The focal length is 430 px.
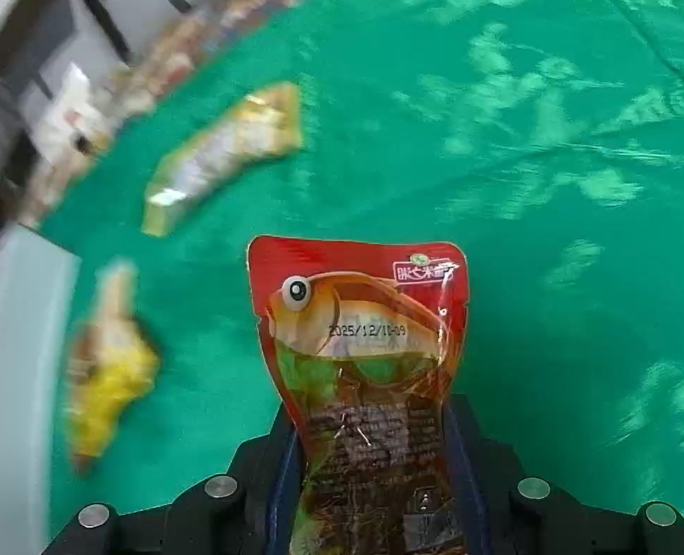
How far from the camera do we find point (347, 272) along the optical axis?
96 millimetres

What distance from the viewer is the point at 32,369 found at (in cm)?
41.6

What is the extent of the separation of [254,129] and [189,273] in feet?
0.362

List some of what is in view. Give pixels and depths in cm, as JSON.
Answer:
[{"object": "red fish-snack pouch", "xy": [371, 389], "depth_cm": 9.4}, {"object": "yellow pack", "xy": [107, 383], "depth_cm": 28.4}, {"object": "yellow-and-silver pack", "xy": [227, 155], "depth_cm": 30.0}]

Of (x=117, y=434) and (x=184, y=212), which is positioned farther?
(x=184, y=212)

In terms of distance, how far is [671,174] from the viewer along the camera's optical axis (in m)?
0.137

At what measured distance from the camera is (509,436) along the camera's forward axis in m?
0.137

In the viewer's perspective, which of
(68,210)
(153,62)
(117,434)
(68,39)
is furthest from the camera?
(68,39)

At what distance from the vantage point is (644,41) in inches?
6.53

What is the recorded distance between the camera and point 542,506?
0.063 m

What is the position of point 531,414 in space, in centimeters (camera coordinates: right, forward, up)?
(6.5, 13.6, -4.8)

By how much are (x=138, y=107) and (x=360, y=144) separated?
0.821 meters

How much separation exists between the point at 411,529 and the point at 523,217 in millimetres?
131

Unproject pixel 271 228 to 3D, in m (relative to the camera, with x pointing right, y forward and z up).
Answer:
(-0.042, 0.257, 0.029)

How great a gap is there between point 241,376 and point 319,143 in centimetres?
15.0

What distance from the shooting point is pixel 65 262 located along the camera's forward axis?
1.573ft

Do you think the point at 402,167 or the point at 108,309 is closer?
the point at 402,167

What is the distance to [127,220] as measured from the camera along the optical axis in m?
0.398
